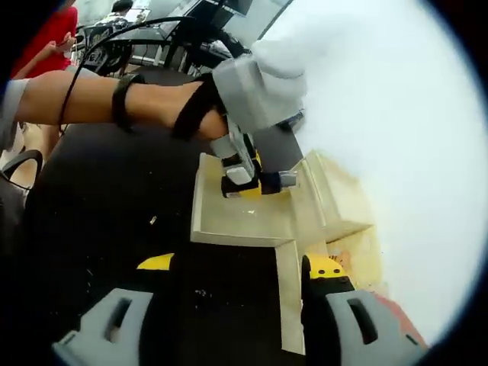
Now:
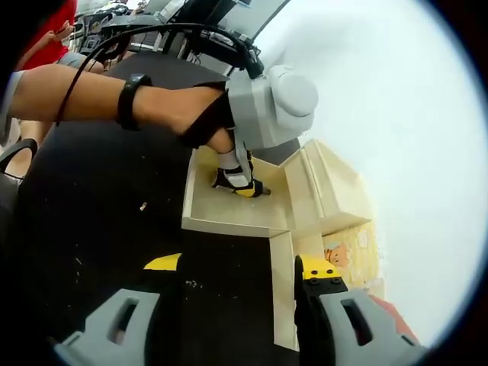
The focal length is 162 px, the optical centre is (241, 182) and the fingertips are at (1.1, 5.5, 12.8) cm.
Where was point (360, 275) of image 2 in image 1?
[364, 280]
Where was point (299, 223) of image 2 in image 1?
[303, 231]
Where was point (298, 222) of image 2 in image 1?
[302, 230]
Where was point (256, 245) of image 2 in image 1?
[262, 255]
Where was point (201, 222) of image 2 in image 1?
[209, 235]
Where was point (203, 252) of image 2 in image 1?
[212, 263]
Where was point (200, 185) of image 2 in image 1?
[208, 197]
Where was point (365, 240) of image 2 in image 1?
[368, 245]
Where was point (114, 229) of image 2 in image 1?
[124, 242]
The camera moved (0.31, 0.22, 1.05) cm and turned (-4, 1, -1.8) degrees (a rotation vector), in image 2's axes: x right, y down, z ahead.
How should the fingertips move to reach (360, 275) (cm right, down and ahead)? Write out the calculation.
In image 1: (364, 280)
Lens distortion: too large to triangulate
Depth ~ 19.3 cm
Right of the camera ~ 21.1 cm
Down from the camera ~ 16.6 cm
From the fingertips = (right, down, depth) - fingertips = (21.1, 16.6, 19.3) - (1.1, 5.5, 12.8) = (20.0, 11.1, 6.5) cm
If I closed now, would that point be between the fingertips? no
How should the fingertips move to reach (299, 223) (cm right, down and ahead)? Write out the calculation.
In image 1: (303, 231)
Lens distortion: small
Without the rotation = (303, 231) rotated by (4, -1, 1.8) degrees = (297, 220)
Shift in y = 220 - 223 = -3 px, too small to triangulate
Depth ~ 23.7 cm
Right of the camera ~ 9.0 cm
Down from the camera ~ 6.3 cm
From the fingertips = (right, down, depth) - fingertips = (9.0, 6.3, 23.7) - (1.1, 5.5, 12.8) = (7.9, 0.8, 10.9) cm
If I closed now, would that point be between the fingertips? no
